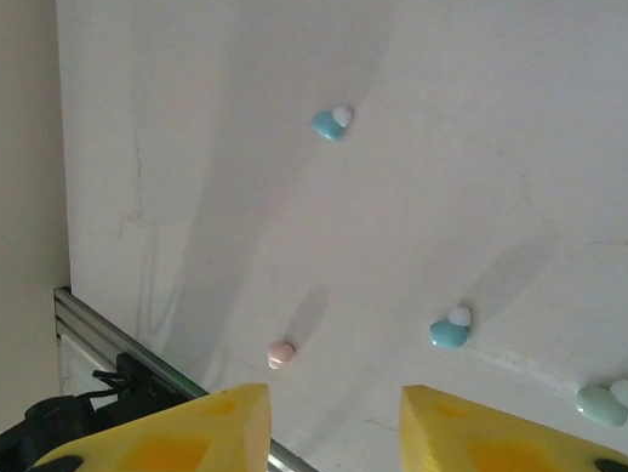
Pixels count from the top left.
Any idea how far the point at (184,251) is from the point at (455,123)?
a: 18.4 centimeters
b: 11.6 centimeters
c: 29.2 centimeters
c
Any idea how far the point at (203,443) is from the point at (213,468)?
0.9 centimeters
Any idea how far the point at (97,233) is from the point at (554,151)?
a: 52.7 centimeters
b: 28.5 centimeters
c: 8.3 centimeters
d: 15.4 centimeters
a
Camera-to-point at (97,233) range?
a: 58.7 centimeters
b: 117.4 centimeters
a
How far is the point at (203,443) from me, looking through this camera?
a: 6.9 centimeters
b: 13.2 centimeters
a
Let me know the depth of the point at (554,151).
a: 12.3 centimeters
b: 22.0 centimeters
b
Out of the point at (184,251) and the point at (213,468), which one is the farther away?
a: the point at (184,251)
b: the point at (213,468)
a
